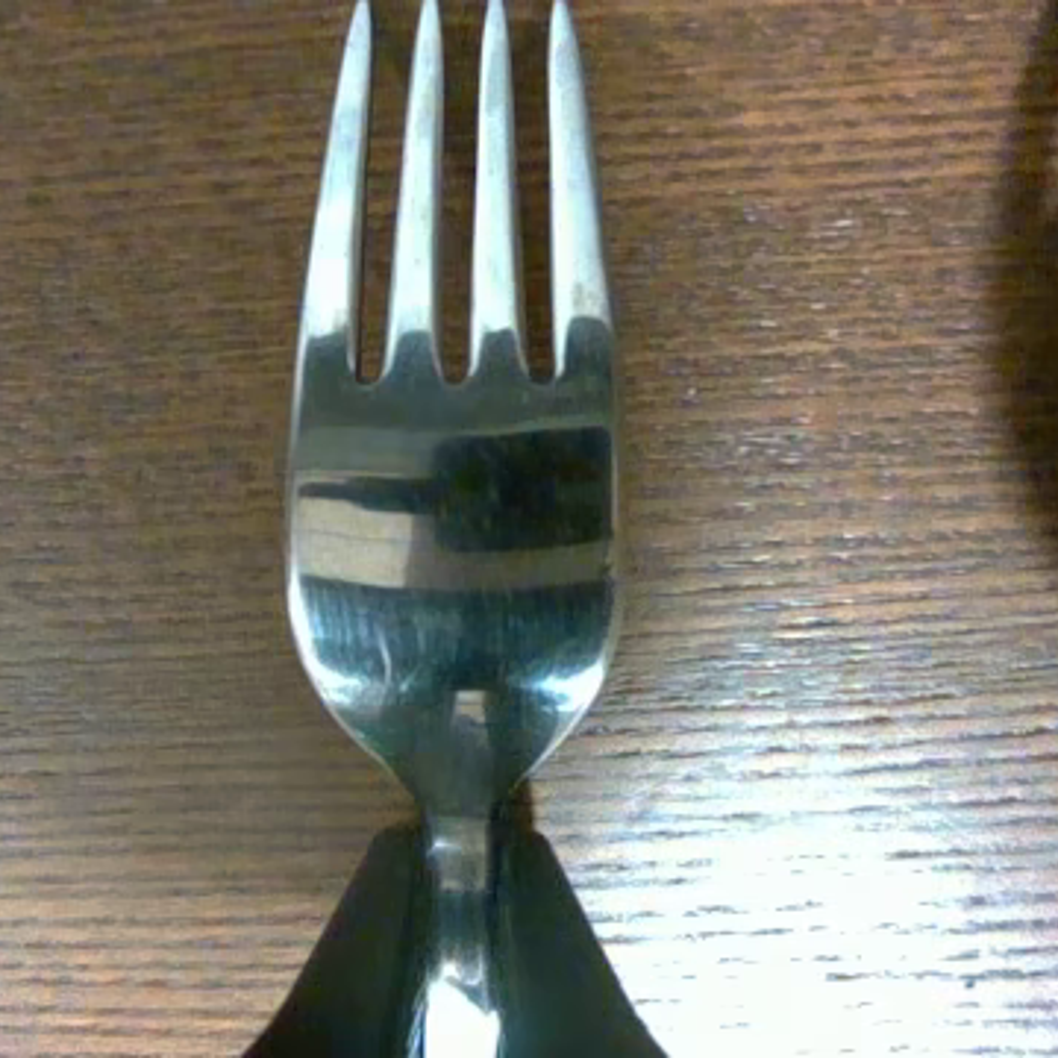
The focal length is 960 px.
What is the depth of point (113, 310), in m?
0.09
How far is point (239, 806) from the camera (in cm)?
9.8
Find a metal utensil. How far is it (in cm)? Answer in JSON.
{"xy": [451, 495], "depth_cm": 8.0}
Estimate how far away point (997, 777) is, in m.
0.10
